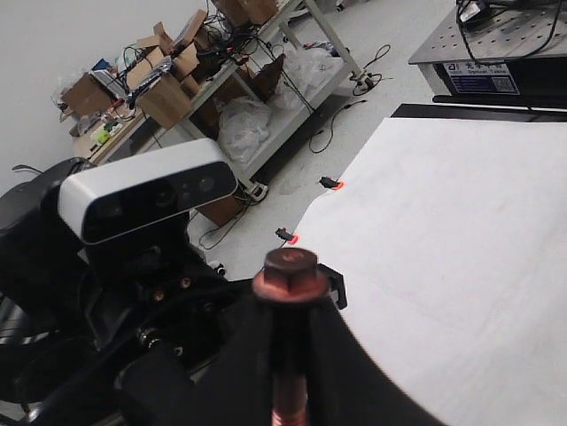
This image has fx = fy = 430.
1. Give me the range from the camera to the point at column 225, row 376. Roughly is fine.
3 in
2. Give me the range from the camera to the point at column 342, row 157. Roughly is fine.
71 in
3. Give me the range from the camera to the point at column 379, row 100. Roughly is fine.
74 in
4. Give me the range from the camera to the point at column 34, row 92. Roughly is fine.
120 in
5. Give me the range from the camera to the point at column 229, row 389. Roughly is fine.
3 in
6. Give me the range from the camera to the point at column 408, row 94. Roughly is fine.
70 in
